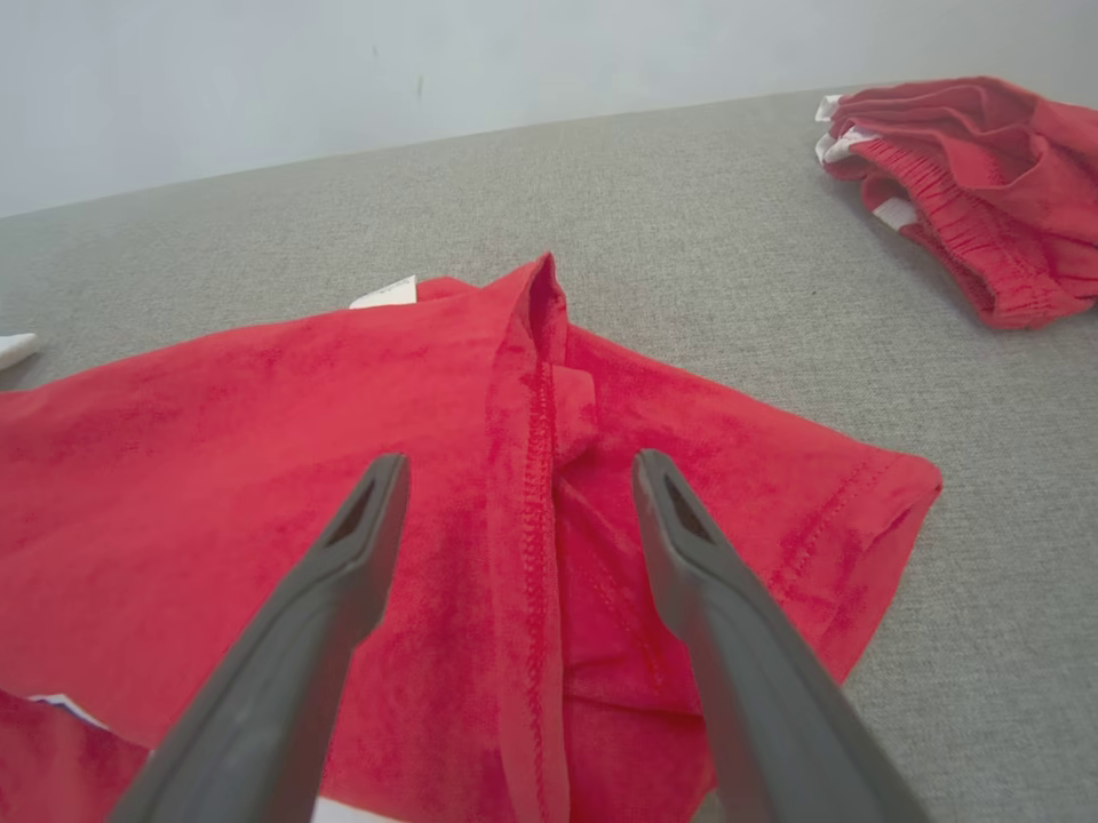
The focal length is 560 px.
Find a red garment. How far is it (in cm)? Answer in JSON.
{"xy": [1084, 207], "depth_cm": 17.1}
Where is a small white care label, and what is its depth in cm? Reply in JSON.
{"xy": [394, 295], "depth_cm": 22.4}
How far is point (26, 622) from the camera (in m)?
0.163
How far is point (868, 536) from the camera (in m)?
0.152
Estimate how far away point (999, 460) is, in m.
0.165
